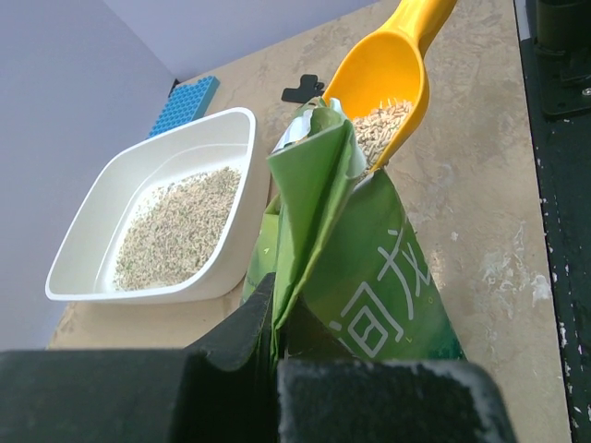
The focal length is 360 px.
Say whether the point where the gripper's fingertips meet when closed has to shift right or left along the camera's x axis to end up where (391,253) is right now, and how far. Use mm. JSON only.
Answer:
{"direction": "right", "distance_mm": 56}

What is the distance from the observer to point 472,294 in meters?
0.304

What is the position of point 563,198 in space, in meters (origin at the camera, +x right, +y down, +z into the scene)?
(0.223, -0.022, 0.303)

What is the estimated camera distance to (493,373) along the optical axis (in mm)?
269

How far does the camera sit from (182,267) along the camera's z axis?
0.504 m

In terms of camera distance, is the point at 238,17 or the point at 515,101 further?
the point at 238,17

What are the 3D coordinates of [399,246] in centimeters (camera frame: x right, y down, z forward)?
(5.3, 1.2, 19.3)

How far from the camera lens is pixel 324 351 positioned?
3.02 inches

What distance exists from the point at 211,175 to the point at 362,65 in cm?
41.4

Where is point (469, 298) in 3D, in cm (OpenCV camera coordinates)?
(14.3, 6.3, 30.4)

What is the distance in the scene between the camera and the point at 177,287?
372mm

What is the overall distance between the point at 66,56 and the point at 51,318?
49.9 cm

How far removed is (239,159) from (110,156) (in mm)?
363

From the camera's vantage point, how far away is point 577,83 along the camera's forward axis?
342mm

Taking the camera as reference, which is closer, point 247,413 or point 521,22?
point 247,413

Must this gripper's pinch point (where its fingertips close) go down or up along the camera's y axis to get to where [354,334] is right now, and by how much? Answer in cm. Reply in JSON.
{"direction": "down", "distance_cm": 2.8}

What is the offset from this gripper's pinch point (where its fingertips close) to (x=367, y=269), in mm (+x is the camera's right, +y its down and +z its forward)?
(40, -3, 29)

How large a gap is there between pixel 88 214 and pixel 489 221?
0.594 m

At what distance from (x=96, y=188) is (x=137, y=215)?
0.257 feet

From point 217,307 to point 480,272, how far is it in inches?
11.62

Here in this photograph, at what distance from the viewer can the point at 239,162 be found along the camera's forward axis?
56.2 centimetres

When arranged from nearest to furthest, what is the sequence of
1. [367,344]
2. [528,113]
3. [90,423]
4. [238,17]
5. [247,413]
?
[90,423] < [247,413] < [367,344] < [528,113] < [238,17]

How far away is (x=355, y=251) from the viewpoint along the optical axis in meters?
0.173

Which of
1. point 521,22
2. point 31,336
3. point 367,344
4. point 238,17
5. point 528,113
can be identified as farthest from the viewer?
point 238,17

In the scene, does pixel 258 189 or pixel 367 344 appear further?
pixel 258 189

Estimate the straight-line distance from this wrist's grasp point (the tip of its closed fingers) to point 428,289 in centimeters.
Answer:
10.3

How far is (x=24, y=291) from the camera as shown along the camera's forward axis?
603 millimetres
